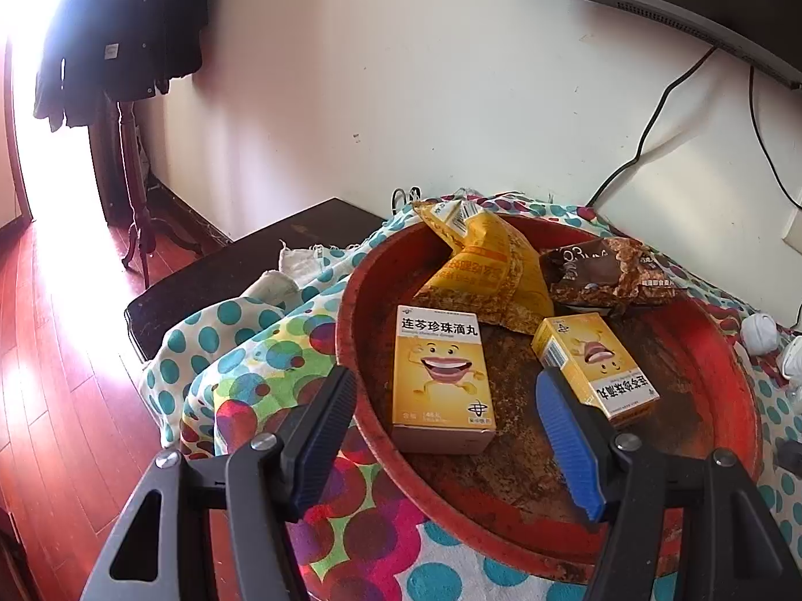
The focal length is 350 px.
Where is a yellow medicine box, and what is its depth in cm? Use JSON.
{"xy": [443, 407], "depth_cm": 16.4}
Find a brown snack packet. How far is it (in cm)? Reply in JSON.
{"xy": [610, 271], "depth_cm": 25.7}
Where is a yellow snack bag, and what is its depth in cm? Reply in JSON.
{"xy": [491, 276], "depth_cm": 23.8}
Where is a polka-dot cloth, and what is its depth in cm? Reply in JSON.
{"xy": [376, 563], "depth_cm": 11.8}
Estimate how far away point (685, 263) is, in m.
0.432
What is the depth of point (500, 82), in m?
0.464
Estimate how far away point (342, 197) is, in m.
0.728
